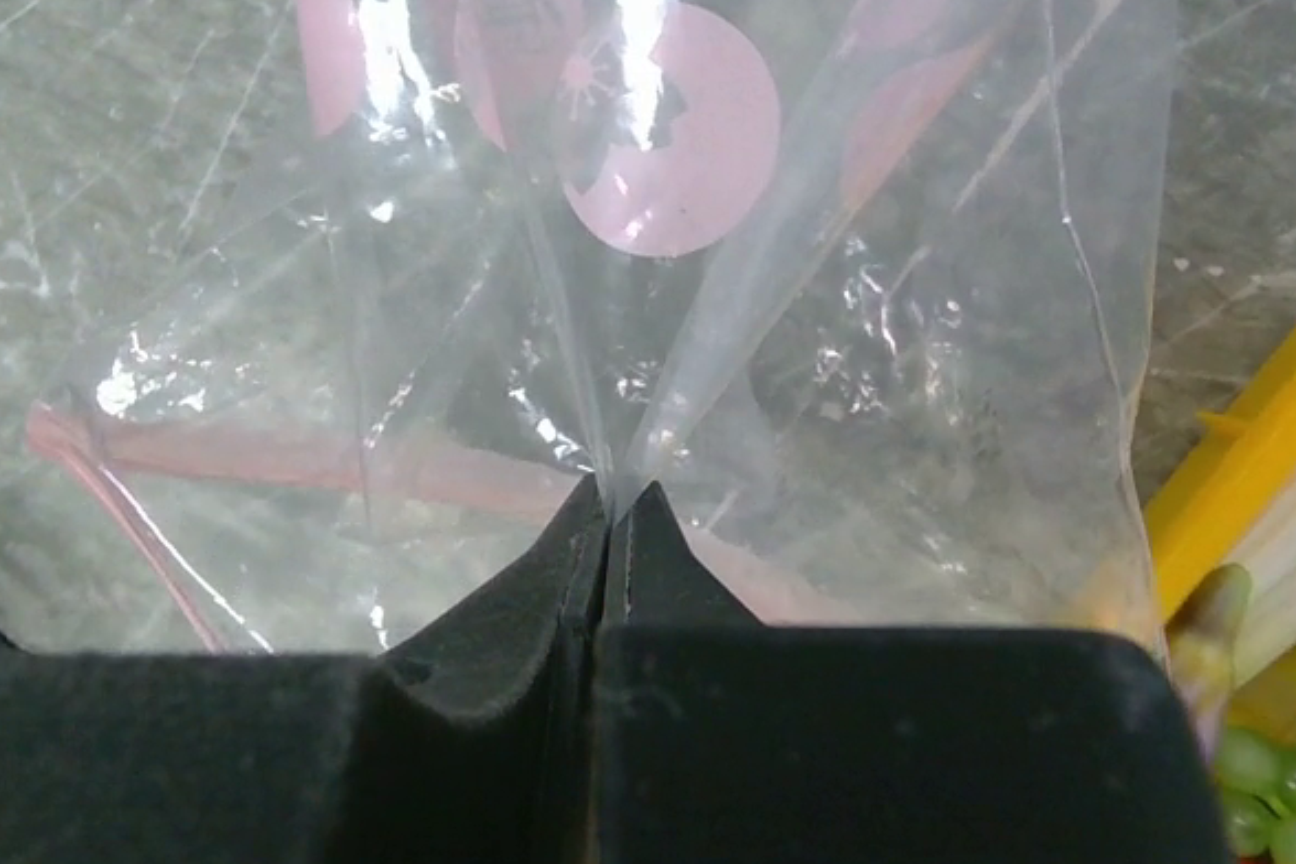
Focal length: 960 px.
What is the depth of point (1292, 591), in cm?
26.8
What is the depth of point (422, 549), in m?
0.339
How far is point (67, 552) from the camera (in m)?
0.352
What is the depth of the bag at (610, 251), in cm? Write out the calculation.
Real size ≈ 31.9 cm
Edge pixels: (212, 251), (1153, 251)
Size in the image = 1153 − 212 = 941 px
Distance = focal length × real size ÷ size in the image = 960 × 31.9 ÷ 941 = 32.5 cm
